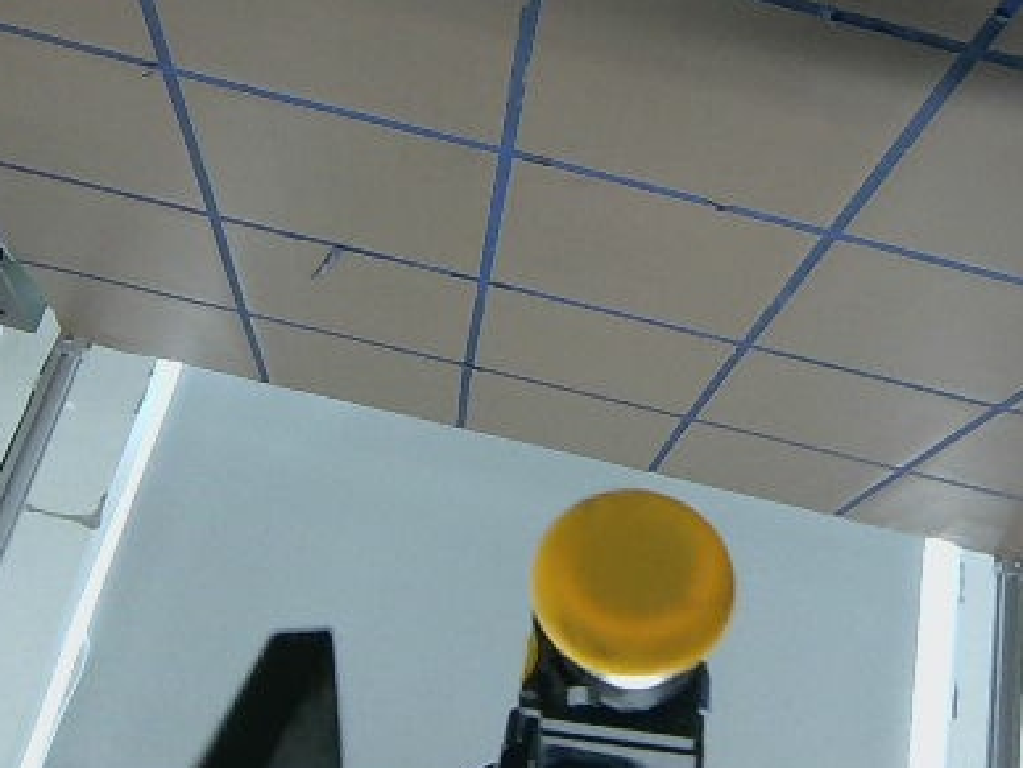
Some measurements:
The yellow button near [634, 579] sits 29.1 cm from the camera.
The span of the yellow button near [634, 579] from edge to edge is 4.8 cm.
